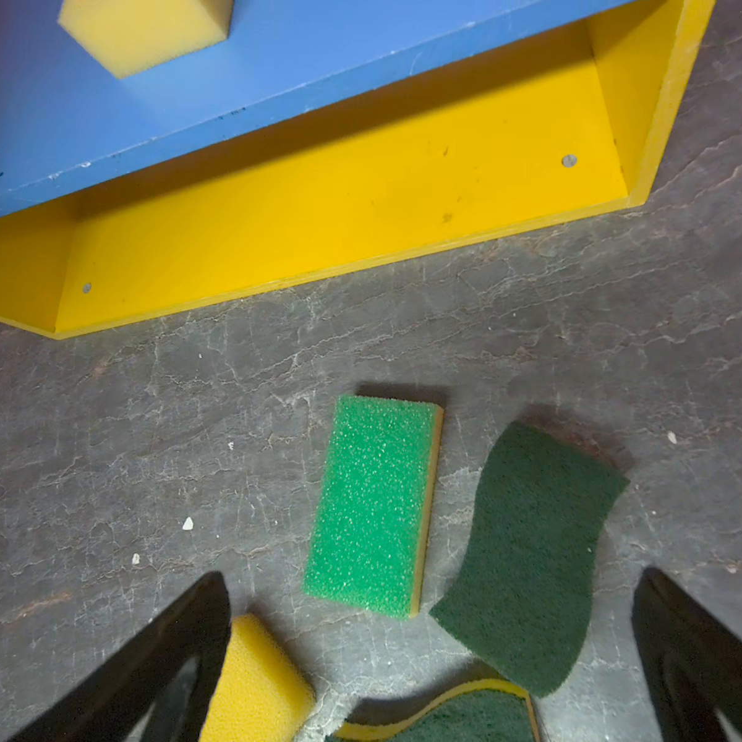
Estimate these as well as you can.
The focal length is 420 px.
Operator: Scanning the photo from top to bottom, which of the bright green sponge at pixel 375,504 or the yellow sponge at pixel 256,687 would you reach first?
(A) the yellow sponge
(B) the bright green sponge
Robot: B
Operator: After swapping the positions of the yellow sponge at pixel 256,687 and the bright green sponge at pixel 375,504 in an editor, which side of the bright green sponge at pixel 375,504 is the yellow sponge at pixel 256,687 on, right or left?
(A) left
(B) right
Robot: B
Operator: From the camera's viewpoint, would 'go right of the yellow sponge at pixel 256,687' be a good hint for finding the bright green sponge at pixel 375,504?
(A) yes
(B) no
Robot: A
